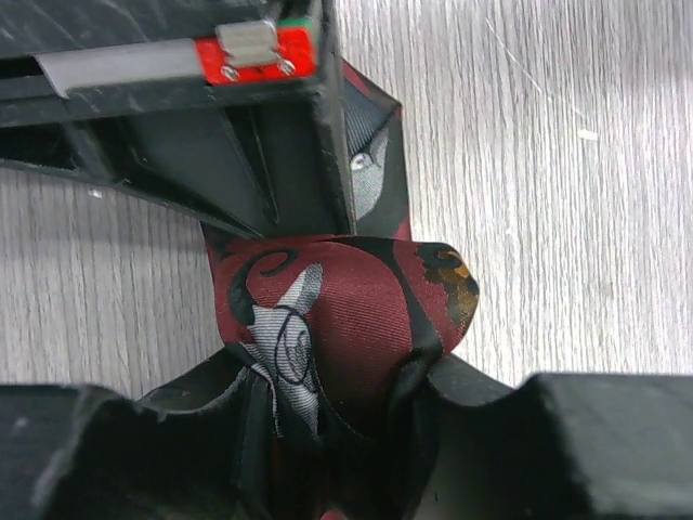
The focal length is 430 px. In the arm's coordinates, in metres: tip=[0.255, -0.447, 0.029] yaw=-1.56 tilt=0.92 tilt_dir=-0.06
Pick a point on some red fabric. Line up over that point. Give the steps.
Red fabric: at (347, 309)
Spot straight below the gripper: (337, 314)
Error right in the image ≈ -0.003 m
Error up in the image ≈ 0.006 m
Image right, in the arm's axes = (cos(yaw), sin(yaw)) = (cos(-1.56), sin(-1.56)) = (0.011, -1.000)
Image up, in the arm's axes = (-sin(yaw), cos(yaw)) = (1.000, 0.011)
Move = error right × image right + error up × image up = -0.003 × (0.011, -1.000) + 0.006 × (1.000, 0.011) = (0.006, 0.003) m
Goal = tip + move = (0.255, -0.447) + (0.006, 0.003) = (0.261, -0.444) m
Length of the move = √(0.006² + 0.003²) = 0.007 m
Lined up before moving (within 0.02 m)? 0.007 < 0.02, so yes
